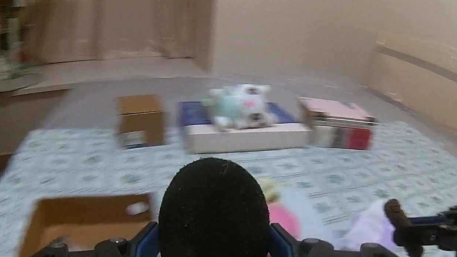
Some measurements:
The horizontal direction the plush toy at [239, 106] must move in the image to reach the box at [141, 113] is left.
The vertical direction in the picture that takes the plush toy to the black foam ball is down.
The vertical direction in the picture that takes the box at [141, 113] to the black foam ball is down.
